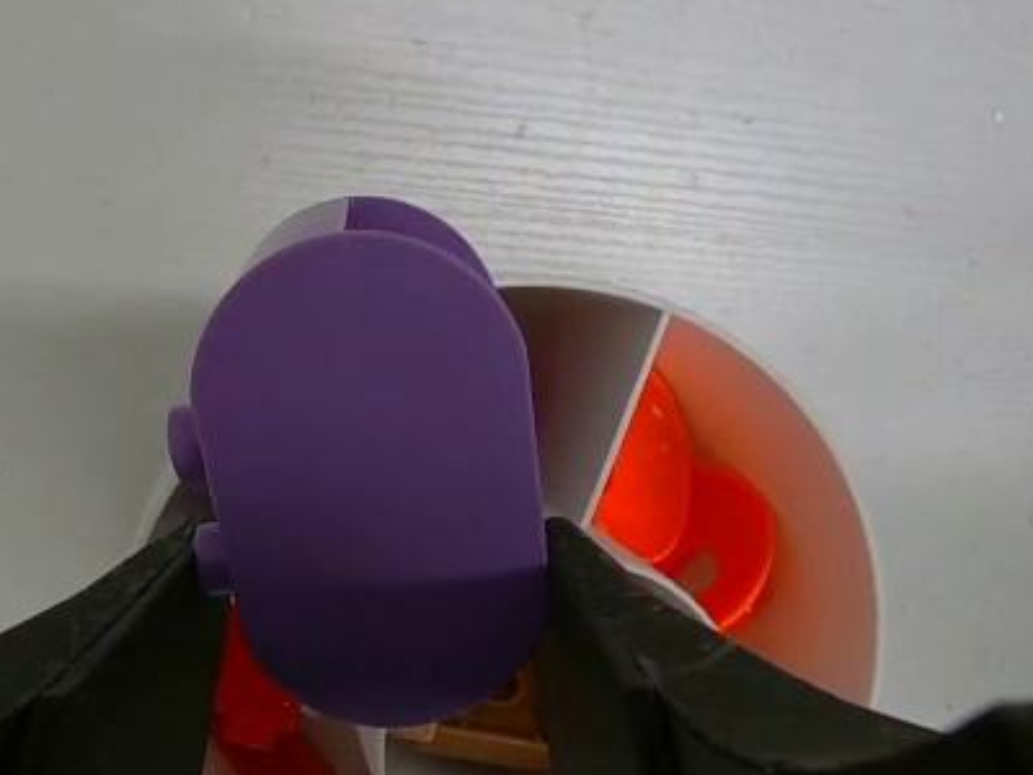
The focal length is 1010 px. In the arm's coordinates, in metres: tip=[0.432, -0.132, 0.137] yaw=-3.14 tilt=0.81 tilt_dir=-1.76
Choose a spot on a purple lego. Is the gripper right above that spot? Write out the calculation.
Purple lego: pixel (362, 386)
Going straight down, the gripper lands at: (373, 537)
Gap right in the picture ≈ -0.005 m
Gap up in the picture ≈ 0.024 m
Picture right, in the arm's axes = (cos(yaw), sin(yaw)) = (cos(-3.14), sin(-3.14)) = (-1.000, -0.002)
Picture up, in the arm's axes = (-sin(yaw), cos(yaw)) = (0.002, -1.000)
Move = gap right * picture right + gap up * picture up = -0.005 * (-1.000, -0.002) + 0.024 * (0.002, -1.000) = (0.005, -0.024) m
Goal = tip + move = (0.432, -0.132) + (0.005, -0.024) = (0.437, -0.156) m
Distance to move = sqrt(0.005^2 + (-0.024)^2) = 0.025 m
Lined up (within 0.02 m)? 0.025 >= 0.02, so no
